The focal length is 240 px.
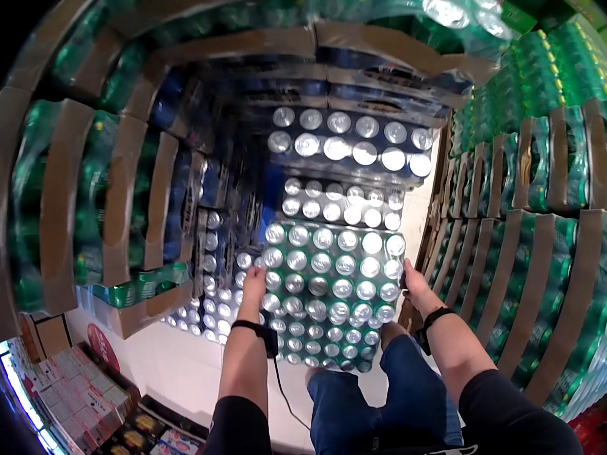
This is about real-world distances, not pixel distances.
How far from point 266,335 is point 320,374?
1.311 feet

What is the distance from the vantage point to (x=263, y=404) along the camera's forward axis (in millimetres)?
300

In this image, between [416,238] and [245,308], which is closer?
[245,308]

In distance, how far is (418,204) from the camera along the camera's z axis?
106.4cm

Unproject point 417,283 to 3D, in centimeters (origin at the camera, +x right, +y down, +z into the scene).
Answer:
(27.4, 13.5, 51.0)

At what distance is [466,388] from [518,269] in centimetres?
30.8

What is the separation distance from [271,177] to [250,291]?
1.842ft

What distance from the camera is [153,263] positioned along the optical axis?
1.294 feet

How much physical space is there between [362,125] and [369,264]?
36.6 centimetres

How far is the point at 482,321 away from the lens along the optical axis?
16.40 inches

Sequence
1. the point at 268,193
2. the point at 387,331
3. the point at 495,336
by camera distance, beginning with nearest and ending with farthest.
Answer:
the point at 495,336, the point at 387,331, the point at 268,193

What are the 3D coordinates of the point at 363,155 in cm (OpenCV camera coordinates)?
(13.0, -16.0, 49.3)

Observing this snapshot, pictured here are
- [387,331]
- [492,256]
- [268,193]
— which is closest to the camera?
[492,256]

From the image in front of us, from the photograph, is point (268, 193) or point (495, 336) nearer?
point (495, 336)

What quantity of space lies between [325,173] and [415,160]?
297mm

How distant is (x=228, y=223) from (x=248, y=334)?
38.0 cm

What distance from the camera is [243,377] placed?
32.2cm

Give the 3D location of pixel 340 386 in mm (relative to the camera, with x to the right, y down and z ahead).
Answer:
(100, 483, 587)

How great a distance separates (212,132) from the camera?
0.516m

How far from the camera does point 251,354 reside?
37.5 centimetres

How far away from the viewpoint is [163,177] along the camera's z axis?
395 mm

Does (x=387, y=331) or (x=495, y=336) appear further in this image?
(x=387, y=331)

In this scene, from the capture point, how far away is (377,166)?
50.6 centimetres
